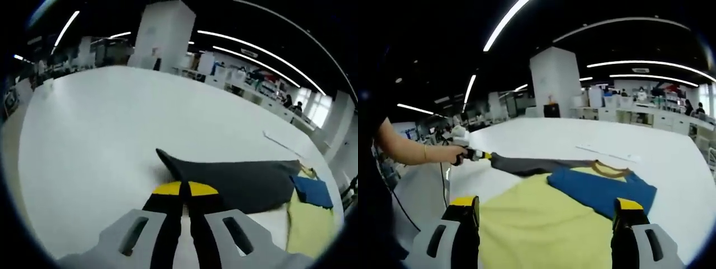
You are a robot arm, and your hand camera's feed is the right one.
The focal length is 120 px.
Question: Compute the norm of the vector from the blue sleeve at column 598, row 187 to the white pillar at column 556, row 84.
(A) 1360 mm
(B) 2970 mm
(C) 623 mm
Answer: (B) 2970 mm

Question: I want to know how far the thin white strip at column 604, row 153 is from the camera.
(A) 185 mm
(B) 284 mm
(C) 120 mm
(D) 438 mm
Answer: (D) 438 mm

Question: Relative to the camera, is the grey sleeve at column 526, row 165 farther off than the white pillar at column 556, row 84?
(A) No
(B) Yes
Answer: (A) No

Question: how far the brown collar at column 611, row 169 from the surface at column 514, row 199
(A) 184 mm
(B) 300 mm
(C) 113 mm
Answer: (B) 300 mm

Question: Determine whether the blue sleeve at column 598, row 187 or the brown collar at column 611, row 169 is closer to the camera.
(A) the brown collar
(B) the blue sleeve
Answer: (B) the blue sleeve

